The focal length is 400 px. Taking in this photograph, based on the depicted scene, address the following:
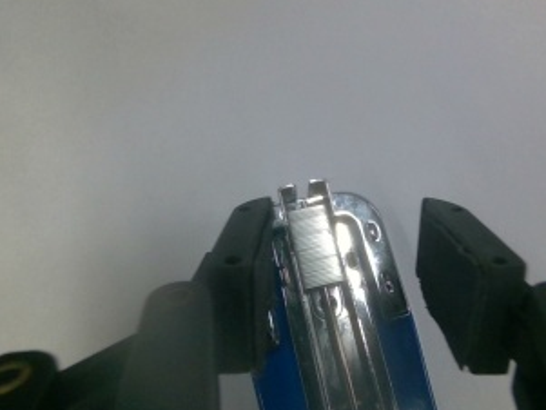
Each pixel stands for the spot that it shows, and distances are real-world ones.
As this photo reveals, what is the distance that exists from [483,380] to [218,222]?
11.1 centimetres

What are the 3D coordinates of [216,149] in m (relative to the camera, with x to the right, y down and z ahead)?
(-0.023, -0.023, 0.168)

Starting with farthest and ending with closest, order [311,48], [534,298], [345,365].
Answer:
[311,48], [345,365], [534,298]

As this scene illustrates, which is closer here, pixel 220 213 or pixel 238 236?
pixel 238 236

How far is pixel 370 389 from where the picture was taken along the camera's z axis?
0.343ft

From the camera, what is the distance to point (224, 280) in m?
0.074

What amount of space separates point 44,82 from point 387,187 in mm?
160

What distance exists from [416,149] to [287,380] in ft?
0.339

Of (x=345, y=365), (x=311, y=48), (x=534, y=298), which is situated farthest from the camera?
(x=311, y=48)

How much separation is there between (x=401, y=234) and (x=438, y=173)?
1.24 inches

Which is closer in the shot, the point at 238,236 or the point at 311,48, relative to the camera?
the point at 238,236

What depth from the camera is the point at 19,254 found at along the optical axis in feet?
0.522

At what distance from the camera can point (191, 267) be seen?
0.152 m

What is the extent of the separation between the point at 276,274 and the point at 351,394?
4.0 cm

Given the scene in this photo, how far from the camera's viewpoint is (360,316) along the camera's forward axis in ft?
0.374

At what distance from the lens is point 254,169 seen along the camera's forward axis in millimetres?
164

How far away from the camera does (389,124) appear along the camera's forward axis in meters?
0.166

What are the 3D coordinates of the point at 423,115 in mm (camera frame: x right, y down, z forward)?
(66, -39, 167)

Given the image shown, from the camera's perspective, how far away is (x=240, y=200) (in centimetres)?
15.9

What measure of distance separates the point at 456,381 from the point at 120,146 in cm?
15.9

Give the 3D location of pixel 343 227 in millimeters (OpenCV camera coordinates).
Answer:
(24, 8, 131)

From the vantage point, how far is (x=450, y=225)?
0.264ft

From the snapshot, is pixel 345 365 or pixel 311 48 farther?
pixel 311 48
